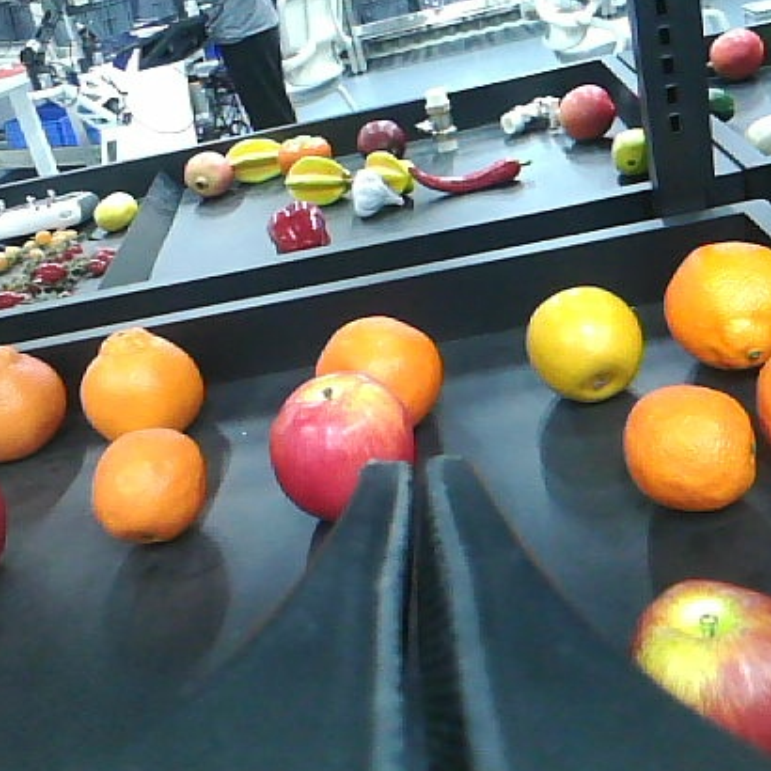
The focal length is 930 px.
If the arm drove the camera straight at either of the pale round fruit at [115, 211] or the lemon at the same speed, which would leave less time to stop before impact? the lemon
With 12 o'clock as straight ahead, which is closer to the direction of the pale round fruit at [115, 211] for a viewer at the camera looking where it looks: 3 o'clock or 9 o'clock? 9 o'clock
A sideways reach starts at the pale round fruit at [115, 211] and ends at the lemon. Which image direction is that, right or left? right
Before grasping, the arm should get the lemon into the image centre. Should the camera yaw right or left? right
